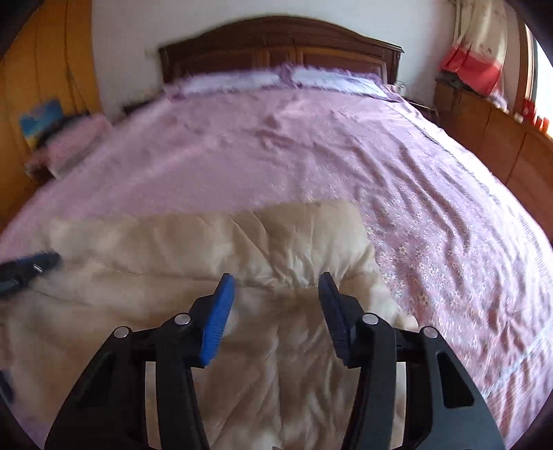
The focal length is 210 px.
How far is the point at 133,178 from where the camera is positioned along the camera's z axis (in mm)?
390

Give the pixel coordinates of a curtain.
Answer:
[477, 45]

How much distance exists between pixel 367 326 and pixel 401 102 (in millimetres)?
1439

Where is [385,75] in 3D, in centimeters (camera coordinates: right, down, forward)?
(92.8, -126.1, 127.2)

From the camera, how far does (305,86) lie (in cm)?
104.7

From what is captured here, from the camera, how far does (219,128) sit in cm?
56.4

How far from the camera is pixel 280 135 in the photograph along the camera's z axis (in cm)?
47.6

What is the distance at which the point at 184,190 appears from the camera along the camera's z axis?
344mm

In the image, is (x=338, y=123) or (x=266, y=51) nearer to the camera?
(x=338, y=123)

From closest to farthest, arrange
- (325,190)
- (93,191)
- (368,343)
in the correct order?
(368,343) → (325,190) → (93,191)

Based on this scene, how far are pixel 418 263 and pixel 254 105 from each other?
2.581 feet

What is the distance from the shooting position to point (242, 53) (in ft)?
4.02

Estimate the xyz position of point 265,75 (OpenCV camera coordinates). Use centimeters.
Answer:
(-6.2, -102.1, 118.4)

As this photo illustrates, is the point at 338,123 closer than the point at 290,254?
No

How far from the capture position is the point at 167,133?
0.59 meters

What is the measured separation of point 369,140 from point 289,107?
1.090ft

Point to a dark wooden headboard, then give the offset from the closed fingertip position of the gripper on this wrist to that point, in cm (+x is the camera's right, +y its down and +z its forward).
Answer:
[277, 45], offset (1.7, -143.0, 107.3)

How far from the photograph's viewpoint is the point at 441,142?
0.58 m

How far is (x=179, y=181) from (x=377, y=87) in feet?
5.02
